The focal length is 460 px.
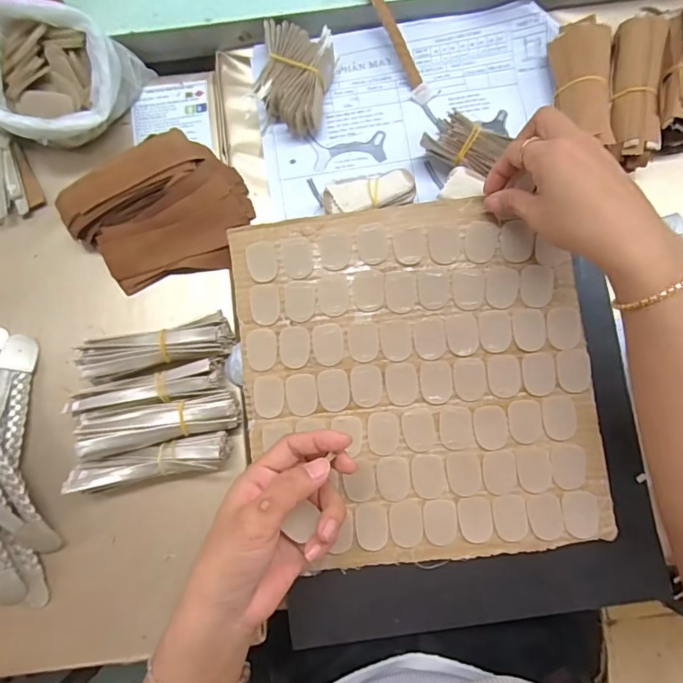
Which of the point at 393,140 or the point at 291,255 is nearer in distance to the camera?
the point at 291,255

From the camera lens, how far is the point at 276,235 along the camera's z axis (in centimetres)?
39.5

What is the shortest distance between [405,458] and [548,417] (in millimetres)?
119

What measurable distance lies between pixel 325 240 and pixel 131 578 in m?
0.33

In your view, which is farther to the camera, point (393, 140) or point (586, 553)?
point (393, 140)

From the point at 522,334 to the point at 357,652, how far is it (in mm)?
304

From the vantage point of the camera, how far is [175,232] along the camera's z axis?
1.360ft

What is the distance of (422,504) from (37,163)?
0.47m

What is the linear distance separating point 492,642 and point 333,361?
27.9cm

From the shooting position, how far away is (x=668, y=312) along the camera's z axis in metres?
0.28

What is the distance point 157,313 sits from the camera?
421mm

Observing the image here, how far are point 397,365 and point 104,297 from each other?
274 mm

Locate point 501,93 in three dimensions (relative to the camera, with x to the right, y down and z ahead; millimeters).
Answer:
(154, -239, 446)

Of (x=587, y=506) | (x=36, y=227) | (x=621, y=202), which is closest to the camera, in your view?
(x=621, y=202)

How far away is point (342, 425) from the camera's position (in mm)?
379

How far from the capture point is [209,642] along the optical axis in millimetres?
267

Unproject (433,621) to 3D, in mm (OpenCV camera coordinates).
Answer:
(74, 225, 369)

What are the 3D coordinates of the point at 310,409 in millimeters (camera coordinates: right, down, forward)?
(-25, 57, 383)

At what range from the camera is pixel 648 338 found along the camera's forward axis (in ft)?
0.95

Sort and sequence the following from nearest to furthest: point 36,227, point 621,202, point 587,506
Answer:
point 621,202, point 587,506, point 36,227

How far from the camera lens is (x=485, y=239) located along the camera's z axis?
38.4 cm

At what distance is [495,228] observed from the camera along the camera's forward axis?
1.262 ft

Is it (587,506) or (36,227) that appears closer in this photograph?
(587,506)
